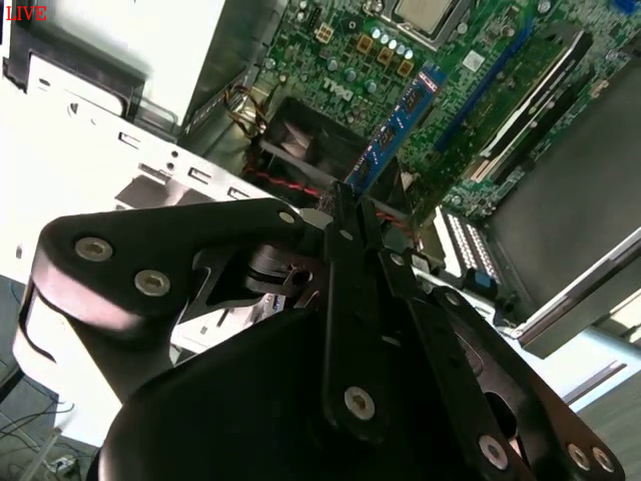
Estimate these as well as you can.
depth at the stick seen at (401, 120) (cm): 15.4
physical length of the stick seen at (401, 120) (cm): 5.5
